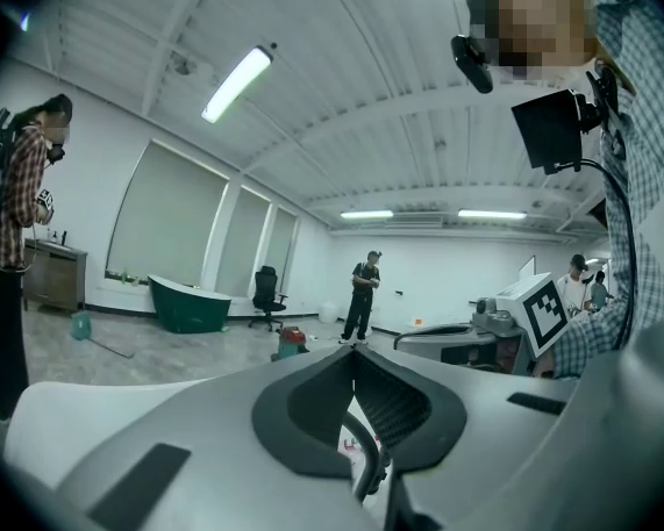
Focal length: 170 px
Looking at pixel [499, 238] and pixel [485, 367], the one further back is pixel [499, 238].
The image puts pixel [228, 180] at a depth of 3.13 m.
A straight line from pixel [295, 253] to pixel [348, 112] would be 3.43 m long.
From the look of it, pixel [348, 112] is 1.74 m from the camera.
